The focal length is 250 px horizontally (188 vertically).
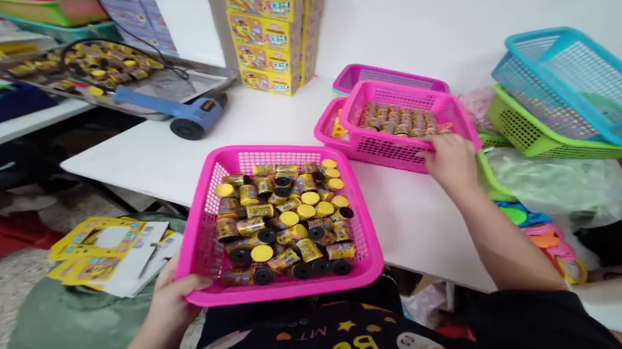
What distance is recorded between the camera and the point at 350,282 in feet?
1.029

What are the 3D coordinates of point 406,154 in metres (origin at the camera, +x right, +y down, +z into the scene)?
(0.186, -0.051, 0.462)

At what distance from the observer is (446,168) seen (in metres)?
0.367

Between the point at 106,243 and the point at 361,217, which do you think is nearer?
the point at 361,217

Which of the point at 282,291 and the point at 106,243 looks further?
the point at 106,243

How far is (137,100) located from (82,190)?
1173mm

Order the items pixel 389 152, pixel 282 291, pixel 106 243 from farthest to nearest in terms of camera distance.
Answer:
pixel 106 243 → pixel 389 152 → pixel 282 291

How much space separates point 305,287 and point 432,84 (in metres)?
0.859

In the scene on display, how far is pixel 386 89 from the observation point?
0.670m

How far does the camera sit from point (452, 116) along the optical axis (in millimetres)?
621

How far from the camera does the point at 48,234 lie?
3.873ft

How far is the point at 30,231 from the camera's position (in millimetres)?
1187

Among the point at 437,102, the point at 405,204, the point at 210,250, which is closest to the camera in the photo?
the point at 210,250

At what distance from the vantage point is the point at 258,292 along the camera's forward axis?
12.23 inches

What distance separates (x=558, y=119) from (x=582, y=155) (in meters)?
0.130

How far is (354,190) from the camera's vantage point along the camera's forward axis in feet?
1.441

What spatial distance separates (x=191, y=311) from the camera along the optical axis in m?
0.311

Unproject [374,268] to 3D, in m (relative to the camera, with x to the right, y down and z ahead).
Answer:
(0.090, 0.174, 0.334)

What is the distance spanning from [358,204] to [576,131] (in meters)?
0.465

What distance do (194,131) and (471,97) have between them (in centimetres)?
73.2

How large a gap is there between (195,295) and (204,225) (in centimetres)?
12.3

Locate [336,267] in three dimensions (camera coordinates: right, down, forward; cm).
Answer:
(4.2, 19.0, 37.4)

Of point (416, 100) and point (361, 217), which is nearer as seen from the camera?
point (361, 217)
